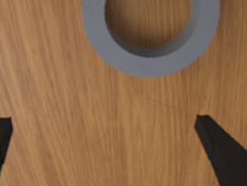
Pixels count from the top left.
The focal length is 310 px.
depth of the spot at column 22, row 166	33 centimetres
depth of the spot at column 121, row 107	30 centimetres
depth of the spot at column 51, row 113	30 centimetres
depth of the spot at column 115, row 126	31 centimetres
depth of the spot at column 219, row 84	30 centimetres
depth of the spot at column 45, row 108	30 centimetres
